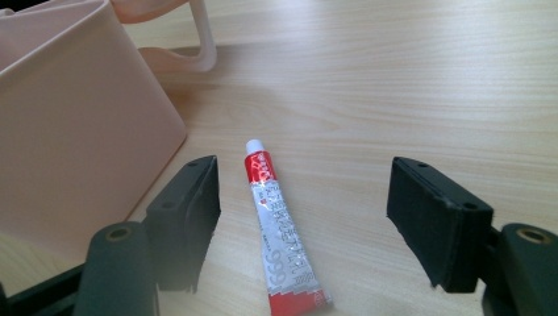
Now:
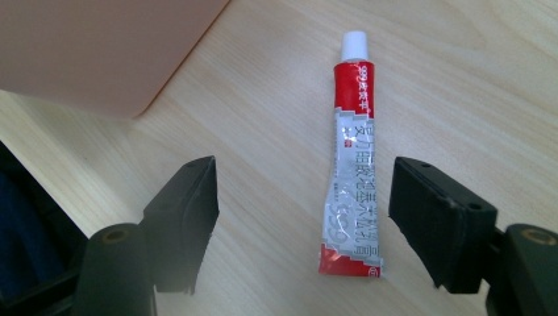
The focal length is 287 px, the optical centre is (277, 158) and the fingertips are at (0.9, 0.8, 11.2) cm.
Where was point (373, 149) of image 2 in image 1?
[283, 199]
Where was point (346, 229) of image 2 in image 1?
[283, 269]
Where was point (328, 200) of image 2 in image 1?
[263, 254]
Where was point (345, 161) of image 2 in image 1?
[265, 214]
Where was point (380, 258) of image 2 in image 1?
[320, 281]
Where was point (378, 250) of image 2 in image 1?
[314, 274]
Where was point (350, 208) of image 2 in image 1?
[281, 249]
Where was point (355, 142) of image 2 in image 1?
[268, 199]
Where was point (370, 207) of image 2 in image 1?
[294, 239]
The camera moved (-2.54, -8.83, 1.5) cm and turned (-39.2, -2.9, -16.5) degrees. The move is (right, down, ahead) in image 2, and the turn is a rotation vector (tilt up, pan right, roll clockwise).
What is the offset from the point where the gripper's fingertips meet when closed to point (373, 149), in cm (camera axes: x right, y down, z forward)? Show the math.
Match in image 1: (283, 199)
Lens distortion: small
With the camera's turn undone = (283, 199) rotated by (39.2, 2.9, 16.5) degrees = (318, -9)
Parallax in y = -9 − 149 = -158 px
Pixels from centre = -9 − 158 = -167 px
Depth = (focal length × move down − pixels from centre × move ahead) ÷ parallax = (287 × (-8.83) − (-167) × 1.5) ÷ (-158) = (-2534.21 − (-250.5)) ÷ (-158) = -2283.71 ÷ (-158) = 14.5 cm
Right of the camera = (x − centre x) × depth ÷ focal length = (373 − 277) × 14.5 ÷ 287 = 4.9 cm
Down from the camera = (y − centre y) × depth ÷ focal length = (149 − 158) × 14.5 ÷ 287 = -0.5 cm
From the fingertips = (right, down, depth) − fingertips = (4.9, -0.5, 14.5) − (0.9, 0.8, 11.2) = (4.0, -1.3, 3.3) cm
Would closing now pinch that exact spot? no
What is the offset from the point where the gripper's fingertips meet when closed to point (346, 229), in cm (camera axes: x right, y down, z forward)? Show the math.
Match in image 1: (283, 269)
Lens distortion: small
With the camera's turn undone = (283, 269) rotated by (39.2, 2.9, 16.5) degrees = (295, 67)
Parallax in y = 67 − 229 = -162 px
Pixels from centre = 67 − 158 = -91 px
Depth = (focal length × move down − pixels from centre × move ahead) ÷ parallax = (287 × (-8.83) − (-91) × 1.5) ÷ (-162) = (-2534.21 − (-136.5)) ÷ (-162) = -2397.71 ÷ (-162) = 14.8 cm
Right of the camera = (x − centre x) × depth ÷ focal length = (346 − 277) × 14.8 ÷ 287 = 3.6 cm
Down from the camera = (y − centre y) × depth ÷ focal length = (229 − 158) × 14.8 ÷ 287 = 3.7 cm
From the fingertips = (right, down, depth) − fingertips = (3.6, 3.7, 14.8) − (0.9, 0.8, 11.2) = (2.7, 2.9, 3.6) cm
Would closing now pinch that exact spot? no
